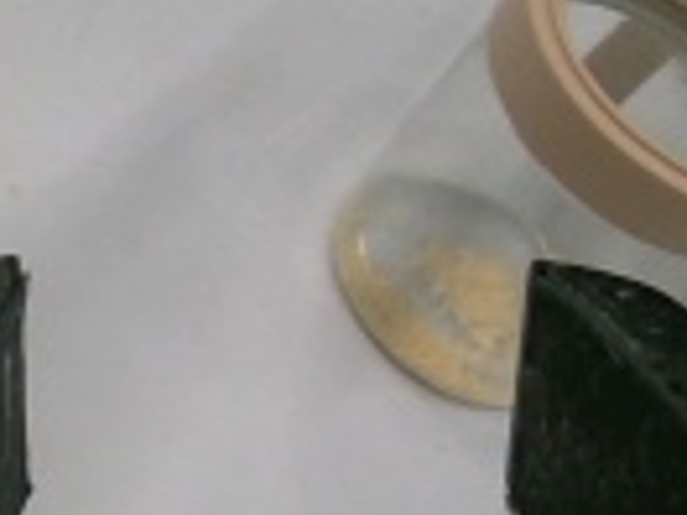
[INFO] camera range to the spot at (684, 49): 29.1 centimeters
[INFO] estimated depth of the spot at (236, 174): 31.0 centimeters
[INFO] estimated 3D distance, the spot at (330, 387) to the spot at (54, 28): 12.4 centimeters
[INFO] greater camera distance (the spot at (465, 247), the spot at (606, 387)): The spot at (465, 247)
[INFO] distance camera to the spot at (637, 59): 29.4 centimeters
